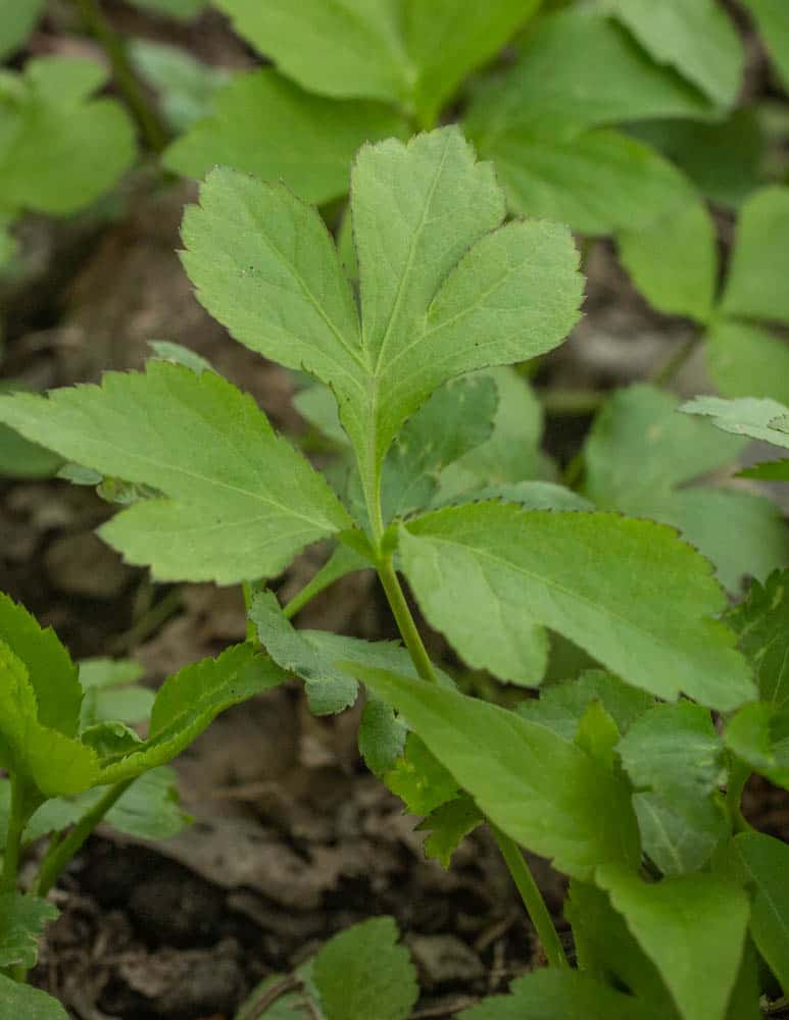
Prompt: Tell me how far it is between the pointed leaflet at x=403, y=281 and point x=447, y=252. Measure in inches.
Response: 0.4

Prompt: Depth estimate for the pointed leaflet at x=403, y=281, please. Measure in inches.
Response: 10.9

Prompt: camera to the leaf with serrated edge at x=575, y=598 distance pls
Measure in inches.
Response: 9.8

